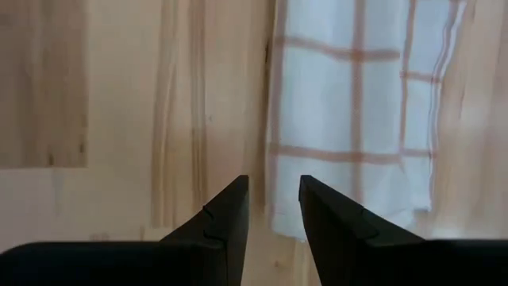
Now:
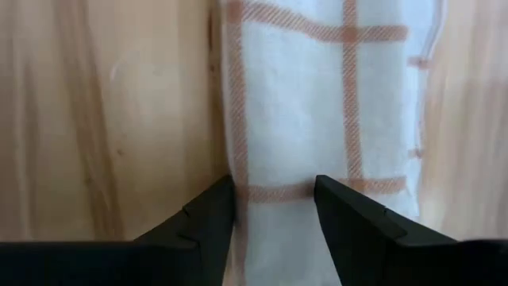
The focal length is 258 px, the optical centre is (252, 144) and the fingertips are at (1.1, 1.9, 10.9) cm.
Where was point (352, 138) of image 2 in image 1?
[356, 124]
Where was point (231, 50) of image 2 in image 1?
[276, 65]
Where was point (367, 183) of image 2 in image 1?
[365, 155]
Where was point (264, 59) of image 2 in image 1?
[295, 71]
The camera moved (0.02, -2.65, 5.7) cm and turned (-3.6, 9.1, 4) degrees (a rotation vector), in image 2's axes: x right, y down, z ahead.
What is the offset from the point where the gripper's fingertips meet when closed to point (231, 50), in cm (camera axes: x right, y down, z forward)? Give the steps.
Match in image 1: (276, 65)
Lens distortion: too large to triangulate
Estimated depth: about 9.3 cm
Right of the camera = (x - centre x) * depth / focal length = (231 - 252) * 9.3 / 258 = -0.8 cm
Down from the camera = (y - centre y) * depth / focal length = (50 - 144) * 9.3 / 258 = -3.4 cm
Offset = (right, down, depth) - fingertips = (-0.8, -3.4, 9.3) - (1.1, 1.9, 10.9) = (-1.9, -5.3, -1.6) cm
Between the fingers? no
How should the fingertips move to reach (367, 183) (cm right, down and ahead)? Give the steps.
Match in image 1: (365, 155)
Lens distortion: small
With the camera's turn undone = (365, 155) rotated by (3.6, -9.1, -4) degrees = (319, 133)
Shift in y = 133 - 183 = -50 px
Pixels from centre = 133 - 144 = -11 px
Depth = (focal length * move down - pixels from centre * move ahead) / shift = (258 * (-2.65) - (-11) * 5.7) / (-50) = (-683.7 - (-62.7)) / (-50) = -621 / (-50) = 12.4 cm
Right of the camera = (x - centre x) * depth / focal length = (367 - 252) * 12.4 / 258 = 5.5 cm
Down from the camera = (y - centre y) * depth / focal length = (183 - 144) * 12.4 / 258 = 1.9 cm
Offset = (right, down, depth) - fingertips = (5.5, 1.9, 12.4) - (1.1, 1.9, 10.9) = (4.4, 0.0, 1.5) cm
Between the fingers? maybe
